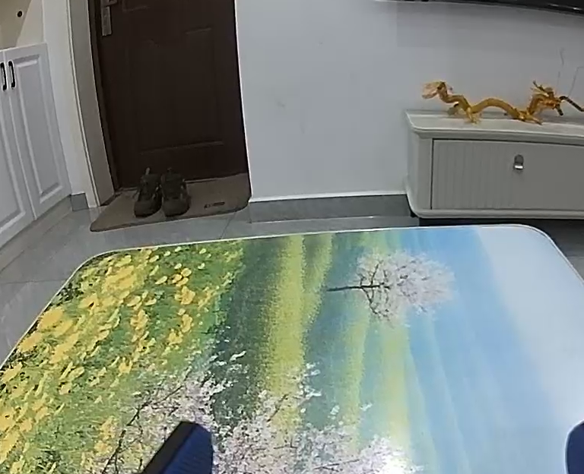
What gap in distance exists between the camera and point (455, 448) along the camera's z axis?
0.250 metres

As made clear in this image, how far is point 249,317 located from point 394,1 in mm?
1412

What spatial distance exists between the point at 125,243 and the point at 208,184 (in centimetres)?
64.6

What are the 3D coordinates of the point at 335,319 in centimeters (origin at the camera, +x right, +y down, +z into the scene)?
(3.7, 7.0, 39.4)

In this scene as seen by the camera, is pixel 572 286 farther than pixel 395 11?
No

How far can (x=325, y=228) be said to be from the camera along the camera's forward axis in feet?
5.644

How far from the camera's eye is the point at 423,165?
1.374 meters

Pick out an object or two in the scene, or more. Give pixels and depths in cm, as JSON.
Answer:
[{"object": "table", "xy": [320, 358], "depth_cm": 34.9}]

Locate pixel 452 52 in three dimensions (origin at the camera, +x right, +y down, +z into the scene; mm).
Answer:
(531, -667, 1483)

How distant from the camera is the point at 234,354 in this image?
36.8 cm

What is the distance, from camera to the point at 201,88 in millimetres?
2297

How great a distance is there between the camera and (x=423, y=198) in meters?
1.422

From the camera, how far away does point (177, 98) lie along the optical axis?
233.9 cm

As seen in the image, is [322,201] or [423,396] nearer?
[423,396]

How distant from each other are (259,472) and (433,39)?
156.2cm

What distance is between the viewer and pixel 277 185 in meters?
1.819

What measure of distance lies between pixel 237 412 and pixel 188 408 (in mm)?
38

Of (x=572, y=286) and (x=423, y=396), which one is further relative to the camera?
(x=572, y=286)
